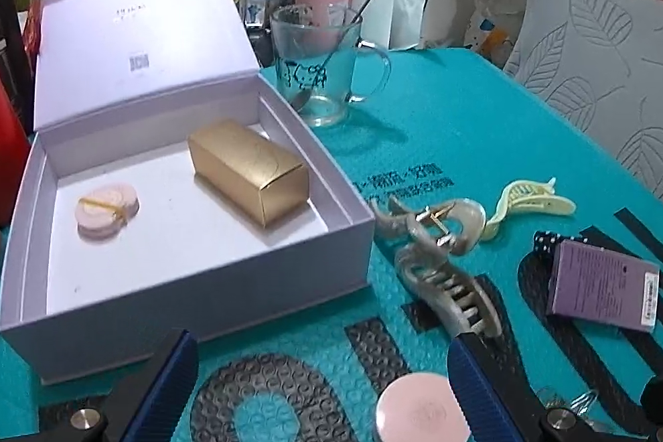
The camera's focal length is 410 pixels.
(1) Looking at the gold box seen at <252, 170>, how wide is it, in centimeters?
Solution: ~5.3 centimeters
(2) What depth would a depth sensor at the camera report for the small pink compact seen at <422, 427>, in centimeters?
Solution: ~17.4 centimeters
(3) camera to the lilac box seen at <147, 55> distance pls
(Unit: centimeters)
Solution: ~34.6 centimeters
